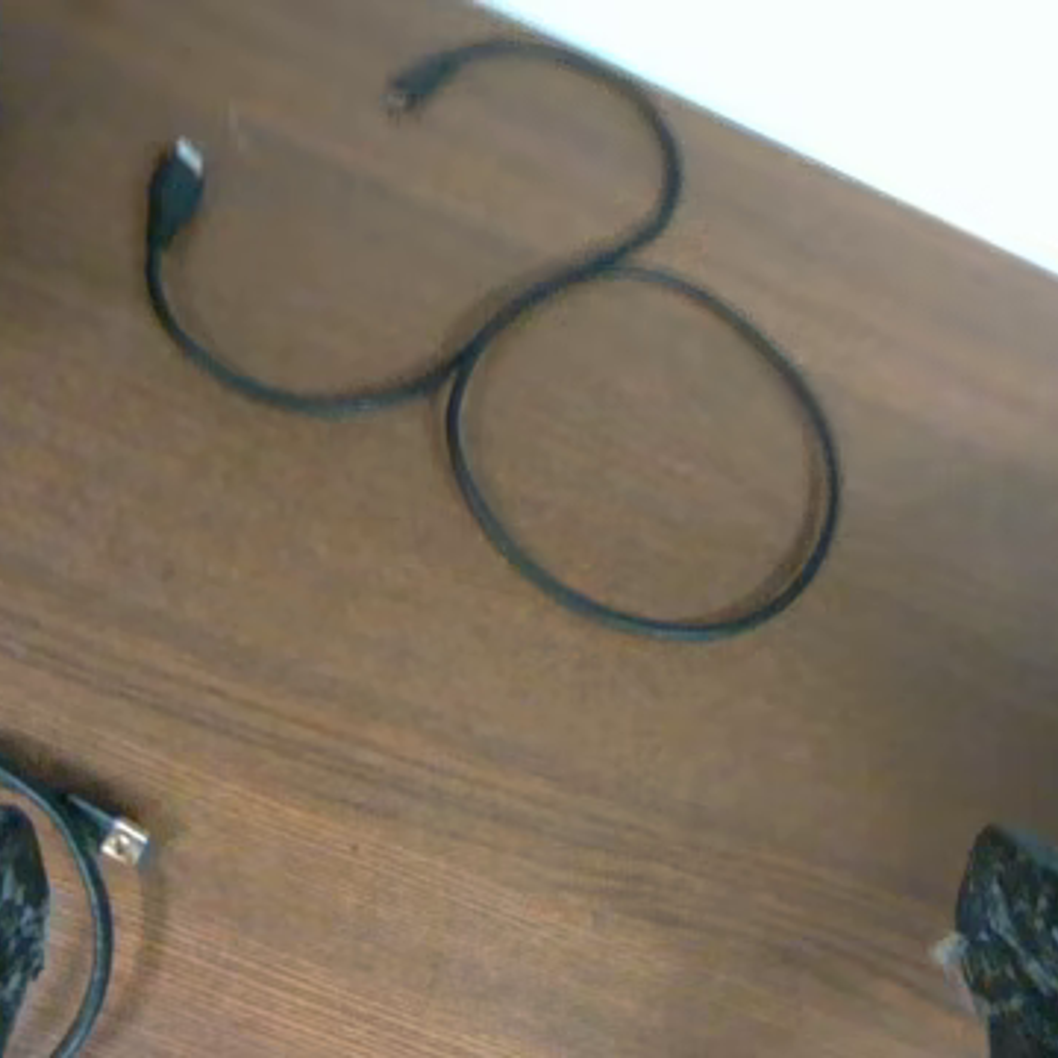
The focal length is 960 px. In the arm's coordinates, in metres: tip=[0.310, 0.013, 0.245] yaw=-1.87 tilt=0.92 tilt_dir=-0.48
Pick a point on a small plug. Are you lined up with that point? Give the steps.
Small plug: at (177, 186)
Spot straight below the gripper: (335, 948)
Offset right in the picture ≈ -0.096 m
Offset up in the picture ≈ 0.298 m
Picture right, in the arm's axes = (cos(yaw), sin(yaw)) = (cos(-1.87), sin(-1.87)) = (-0.295, -0.956)
Picture up, in the arm's axes = (-sin(yaw), cos(yaw)) = (0.956, -0.295)
Move = offset right * picture right + offset up * picture up = -0.096 * (-0.295, -0.956) + 0.298 * (0.956, -0.295) = (0.313, 0.004) m
Target = tip + move = (0.310, 0.013) + (0.313, 0.004) = (0.623, 0.017) m
Distance to move = sqrt(0.313^2 + 0.004^2) = 0.313 m
Lined up (within 0.02 m)? 0.313 >= 0.02, so no
